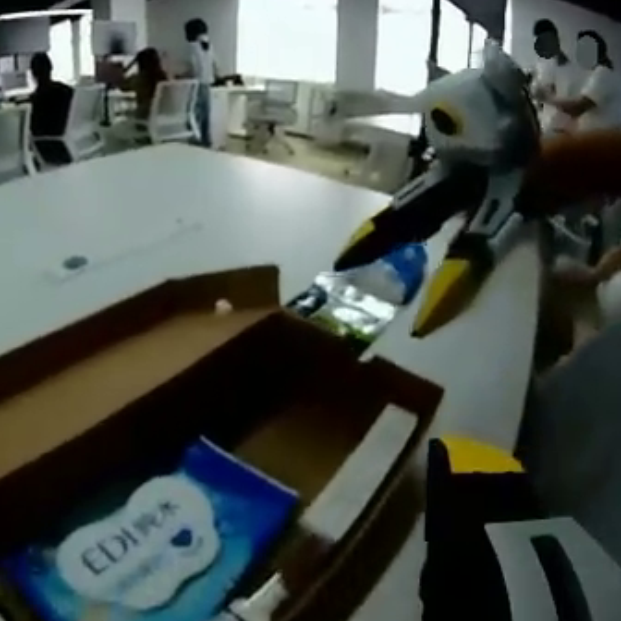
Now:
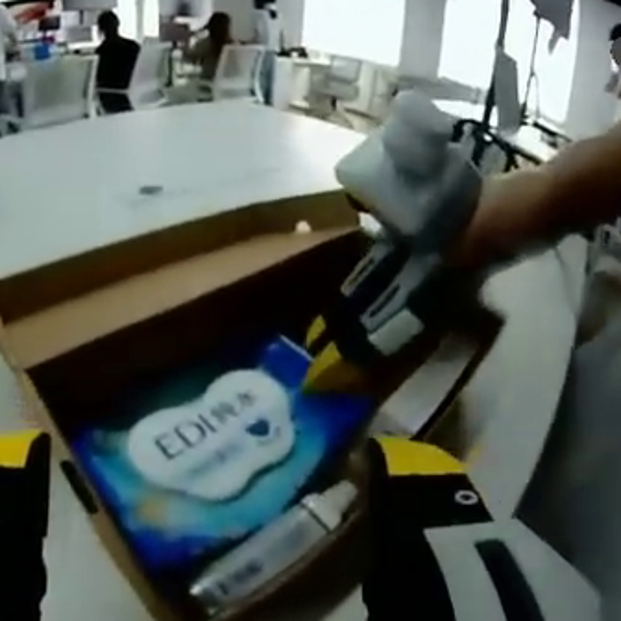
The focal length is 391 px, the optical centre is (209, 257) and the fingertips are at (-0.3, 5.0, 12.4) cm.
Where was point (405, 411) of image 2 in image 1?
[325, 520]
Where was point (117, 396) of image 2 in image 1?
[42, 515]
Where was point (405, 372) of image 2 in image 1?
[342, 455]
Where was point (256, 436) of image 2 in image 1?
[179, 547]
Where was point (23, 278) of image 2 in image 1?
out of view
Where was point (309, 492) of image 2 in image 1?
[236, 597]
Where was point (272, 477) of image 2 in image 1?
[199, 585]
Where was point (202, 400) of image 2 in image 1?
[124, 512]
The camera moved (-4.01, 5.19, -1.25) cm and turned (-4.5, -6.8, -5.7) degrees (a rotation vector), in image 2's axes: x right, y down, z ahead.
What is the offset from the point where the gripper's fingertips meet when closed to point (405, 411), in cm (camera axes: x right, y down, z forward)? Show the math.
In image 1: (325, 520)
Lens distortion: too large to triangulate
Depth ≈ 19.3 cm
Right of the camera ≈ 11.4 cm
Down from the camera ≈ 8.9 cm
From the fingertips = (right, down, depth) - fingertips = (11.4, 8.9, 19.3) - (-0.3, 5.0, 12.4) = (11.7, 3.9, 6.9) cm
Would closing now pinch that exact spot? no
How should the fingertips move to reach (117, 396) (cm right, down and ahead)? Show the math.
In image 1: (42, 515)
Lens distortion: too large to triangulate
Depth ≈ 23.0 cm
Right of the camera ≈ -5.8 cm
Down from the camera ≈ 8.7 cm
From the fingertips = (right, down, depth) - fingertips = (-5.8, 8.7, 23.0) - (-0.3, 5.0, 12.4) = (-5.5, 3.7, 10.6) cm
Would closing now pinch that exact spot? no
